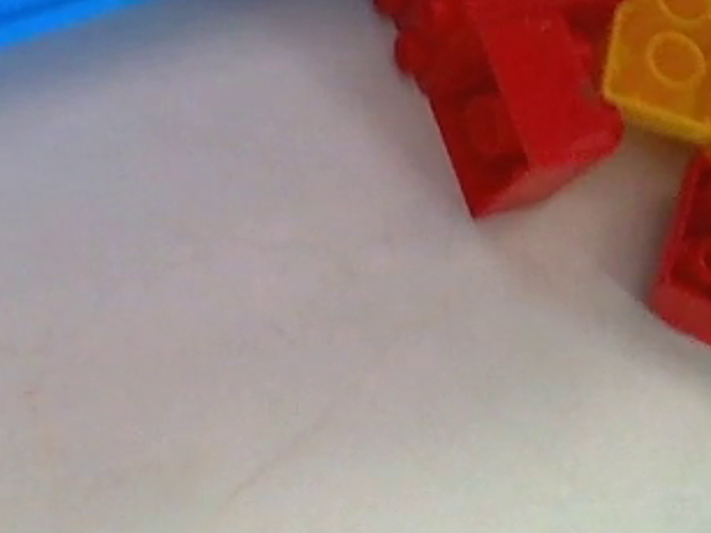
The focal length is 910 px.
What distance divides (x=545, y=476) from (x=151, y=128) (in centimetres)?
11.1

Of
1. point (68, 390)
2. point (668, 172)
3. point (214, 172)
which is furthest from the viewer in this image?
point (668, 172)

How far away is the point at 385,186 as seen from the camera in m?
0.206

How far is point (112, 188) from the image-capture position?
0.190m

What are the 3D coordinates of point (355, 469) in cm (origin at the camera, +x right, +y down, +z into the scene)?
(0.0, 4.1, 18.7)

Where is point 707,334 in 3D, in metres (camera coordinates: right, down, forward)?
(0.075, 0.015, 0.209)

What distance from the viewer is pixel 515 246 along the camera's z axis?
0.209 m

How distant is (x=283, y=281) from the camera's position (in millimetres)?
194

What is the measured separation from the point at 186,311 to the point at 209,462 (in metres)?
0.031

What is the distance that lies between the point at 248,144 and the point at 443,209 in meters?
0.046

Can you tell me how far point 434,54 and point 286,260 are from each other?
0.056 metres

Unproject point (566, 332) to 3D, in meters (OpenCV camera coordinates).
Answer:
(0.045, 0.014, 0.207)

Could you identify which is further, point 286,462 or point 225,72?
point 225,72

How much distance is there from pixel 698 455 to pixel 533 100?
85 millimetres

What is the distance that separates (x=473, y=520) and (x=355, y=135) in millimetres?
86

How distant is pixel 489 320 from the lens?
0.666 feet

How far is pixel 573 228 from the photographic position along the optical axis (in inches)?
8.44

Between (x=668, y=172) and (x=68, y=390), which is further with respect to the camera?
(x=668, y=172)

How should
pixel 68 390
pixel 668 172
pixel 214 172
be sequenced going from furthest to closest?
1. pixel 668 172
2. pixel 214 172
3. pixel 68 390

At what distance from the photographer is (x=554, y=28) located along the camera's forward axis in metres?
0.190

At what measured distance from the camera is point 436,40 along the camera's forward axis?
0.200 m

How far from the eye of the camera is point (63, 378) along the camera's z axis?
0.177 meters

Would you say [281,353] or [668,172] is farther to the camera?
[668,172]
